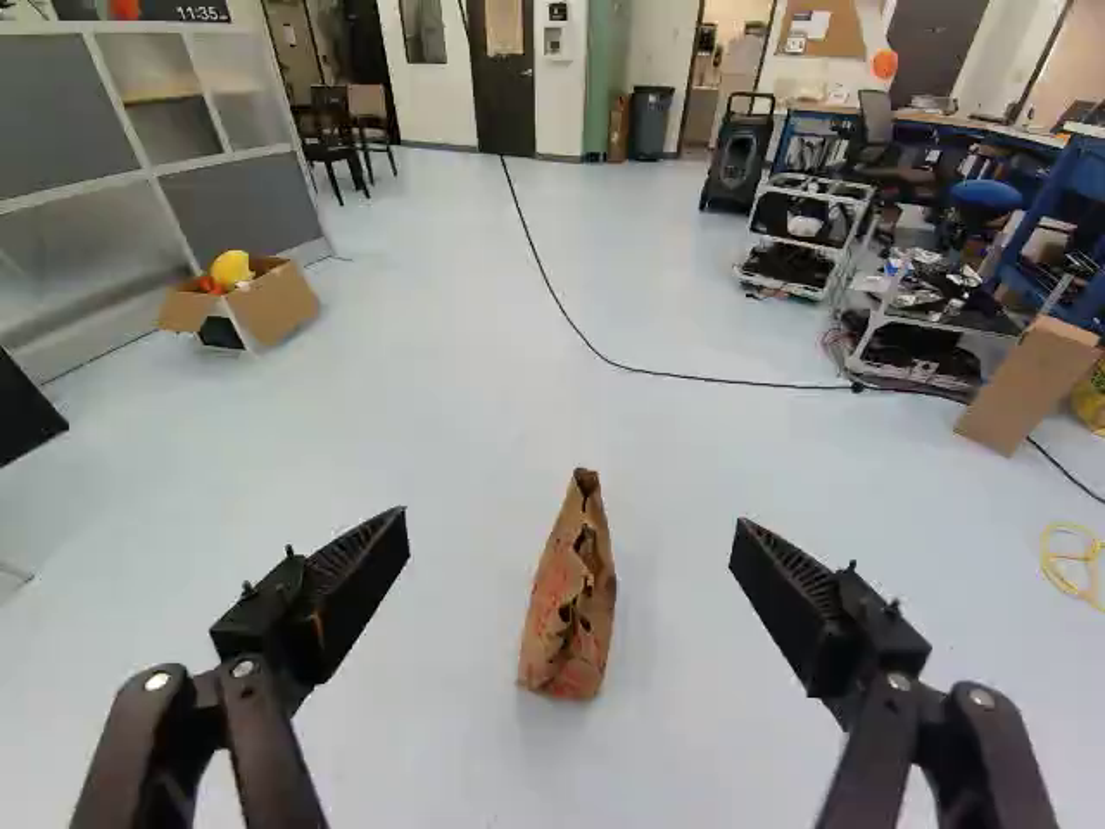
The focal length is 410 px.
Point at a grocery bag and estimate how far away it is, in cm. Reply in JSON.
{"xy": [570, 596], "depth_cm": 70.8}
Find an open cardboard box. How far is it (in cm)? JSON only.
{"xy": [278, 310], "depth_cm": 190.8}
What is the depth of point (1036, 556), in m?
1.146
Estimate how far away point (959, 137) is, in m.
3.158
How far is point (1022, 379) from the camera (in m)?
1.356
